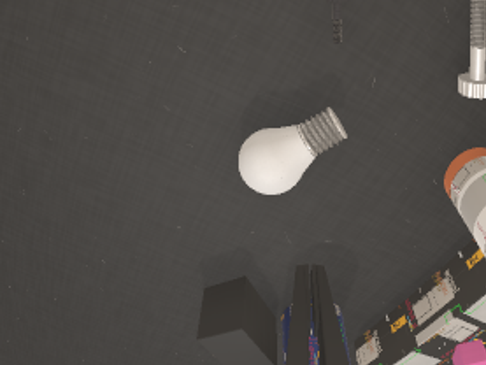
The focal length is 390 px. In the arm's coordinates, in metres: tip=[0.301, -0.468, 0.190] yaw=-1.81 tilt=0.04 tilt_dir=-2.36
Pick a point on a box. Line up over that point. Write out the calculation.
Box: at (435, 325)
Spot straight below the gripper: (295, 142)
Offset right in the image ≈ 0.142 m
Offset up in the image ≈ -0.186 m
Image right, in the arm's axes = (cos(yaw), sin(yaw)) = (cos(-1.81), sin(-1.81)) = (-0.237, -0.972)
Image up, in the arm's axes = (-sin(yaw), cos(yaw)) = (0.972, -0.237)
Move = offset right × image right + offset up × image up = 0.142 × (-0.237, -0.972) + (-0.186) × (0.972, -0.237) = (-0.214, -0.094) m
Target = tip + move = (0.301, -0.468) + (-0.214, -0.094) = (0.087, -0.562) m
Length of the move = √((-0.214)² + (-0.094)²) = 0.234 m
Lined up already (within 0.02 m)? 0.234 ≥ 0.02, so no
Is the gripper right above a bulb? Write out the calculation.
Bulb: at (286, 151)
Spot straight below the gripper: (295, 142)
Offset right in the image ≈ -0.006 m
Offset up in the image ≈ -0.005 m
Image right, in the arm's axes = (cos(yaw), sin(yaw)) = (cos(-1.81), sin(-1.81)) = (-0.237, -0.972)
Image up, in the arm's axes = (-sin(yaw), cos(yaw)) = (0.972, -0.237)
Move = offset right × image right + offset up × image up = -0.006 × (-0.237, -0.972) + (-0.005) × (0.972, -0.237) = (-0.003, 0.007) m
Target = tip + move = (0.301, -0.468) + (-0.003, 0.007) = (0.298, -0.461) m
Length of the move = √((-0.003)² + 0.007²) = 0.008 m
Lined up (within 0.02 m)? 0.008 < 0.02, so yes
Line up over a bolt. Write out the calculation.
Bolt: at (476, 79)
Spot straight below the gripper: (295, 142)
Offset right in the image ≈ 0.130 m
Offset up in the image ≈ 0.046 m
Image right, in the arm's axes = (cos(yaw), sin(yaw)) = (cos(-1.81), sin(-1.81)) = (-0.237, -0.972)
Image up, in the arm's axes = (-sin(yaw), cos(yaw)) = (0.972, -0.237)
Move = offset right × image right + offset up × image up = 0.130 × (-0.237, -0.972) + 0.046 × (0.972, -0.237) = (0.014, -0.137) m
Target = tip + move = (0.301, -0.468) + (0.014, -0.137) = (0.315, -0.605) m
Length of the move = √(0.014² + (-0.137)²) = 0.138 m
Lined up already (within 0.02 m)? 0.138 ≥ 0.02, so no
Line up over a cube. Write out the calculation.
Cube: at (471, 358)
Spot straight below the gripper: (295, 142)
Offset right in the image ≈ 0.182 m
Offset up in the image ≈ -0.213 m
Image right, in the arm's axes = (cos(yaw), sin(yaw)) = (cos(-1.81), sin(-1.81)) = (-0.237, -0.972)
Image up, in the arm's axes = (-sin(yaw), cos(yaw)) = (0.972, -0.237)
Move = offset right × image right + offset up × image up = 0.182 × (-0.237, -0.972) + (-0.213) × (0.972, -0.237) = (-0.250, -0.126) m
Target = tip + move = (0.301, -0.468) + (-0.250, -0.126) = (0.051, -0.594) m
Length of the move = √((-0.250)² + (-0.126)²) = 0.280 m
Lined up already (within 0.02 m)? 0.280 ≥ 0.02, so no
